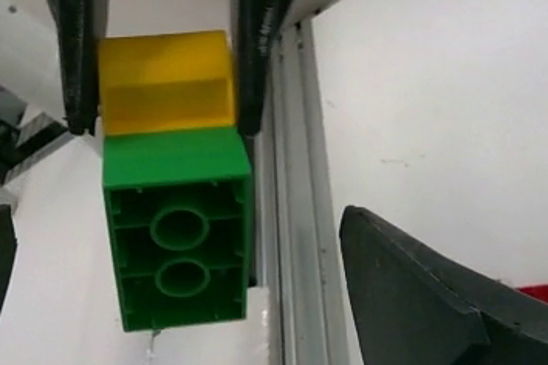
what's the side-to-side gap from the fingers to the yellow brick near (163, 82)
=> left by 0.3 cm
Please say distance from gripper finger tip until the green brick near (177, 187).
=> about 1.2 cm
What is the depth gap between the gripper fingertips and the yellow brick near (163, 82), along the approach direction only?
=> about 2.1 cm
